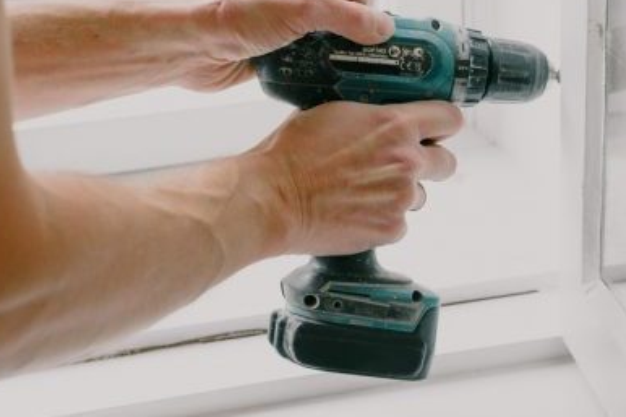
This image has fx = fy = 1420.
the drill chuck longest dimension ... 6.0 centimeters
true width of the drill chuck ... 4.0 centimeters
